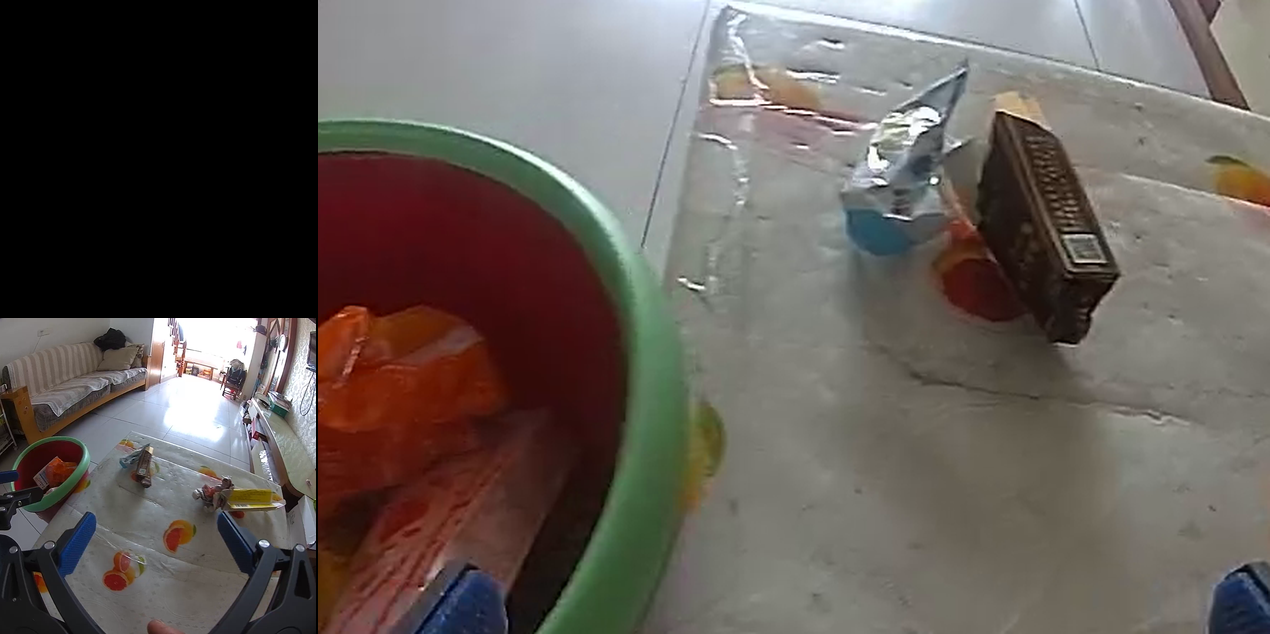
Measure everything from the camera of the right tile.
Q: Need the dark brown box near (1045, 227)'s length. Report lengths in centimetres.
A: 8.0 cm end to end.
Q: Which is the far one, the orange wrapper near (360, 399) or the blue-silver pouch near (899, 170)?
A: It would be the blue-silver pouch.
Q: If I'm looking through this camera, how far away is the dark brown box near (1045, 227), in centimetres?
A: Maybe 28.2 cm.
